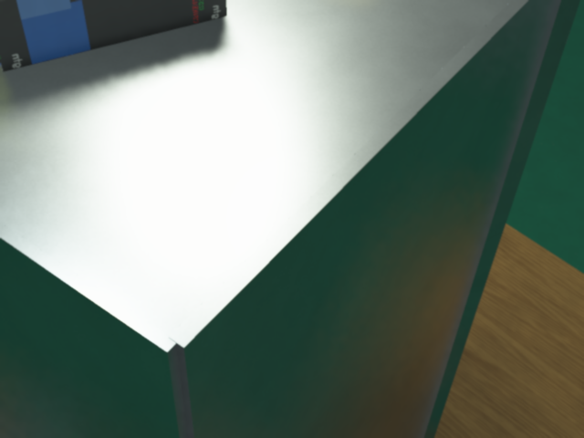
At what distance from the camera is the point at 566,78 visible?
2462mm

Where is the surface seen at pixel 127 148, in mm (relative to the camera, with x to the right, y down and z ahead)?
(-55, -23, 270)

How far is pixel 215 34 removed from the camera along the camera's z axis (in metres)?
0.32

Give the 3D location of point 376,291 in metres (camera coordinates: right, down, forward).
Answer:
(0.037, 0.031, 0.352)

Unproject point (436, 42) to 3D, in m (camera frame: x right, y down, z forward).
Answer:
(0.056, -0.069, 0.317)

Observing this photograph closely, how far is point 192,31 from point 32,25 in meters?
0.06

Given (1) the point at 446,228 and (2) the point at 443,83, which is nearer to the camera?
(2) the point at 443,83

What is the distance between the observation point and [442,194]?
14.52 inches

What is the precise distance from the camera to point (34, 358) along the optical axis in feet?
0.97

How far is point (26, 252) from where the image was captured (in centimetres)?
23.8

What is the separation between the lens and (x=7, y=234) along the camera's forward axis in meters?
0.24

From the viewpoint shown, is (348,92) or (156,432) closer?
(156,432)

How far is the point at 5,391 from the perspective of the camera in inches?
13.94

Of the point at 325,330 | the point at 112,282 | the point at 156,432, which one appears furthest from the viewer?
the point at 325,330

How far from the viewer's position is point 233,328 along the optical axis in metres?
0.24

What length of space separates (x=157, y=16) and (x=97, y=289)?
0.12 metres

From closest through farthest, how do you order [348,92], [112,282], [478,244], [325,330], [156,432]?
[112,282] → [156,432] → [348,92] → [325,330] → [478,244]

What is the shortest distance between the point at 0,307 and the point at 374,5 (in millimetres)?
187

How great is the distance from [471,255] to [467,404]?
0.51 meters

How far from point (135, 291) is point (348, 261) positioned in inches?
3.77

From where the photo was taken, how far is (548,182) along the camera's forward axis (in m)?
2.15

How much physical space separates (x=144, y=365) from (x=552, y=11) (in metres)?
0.26
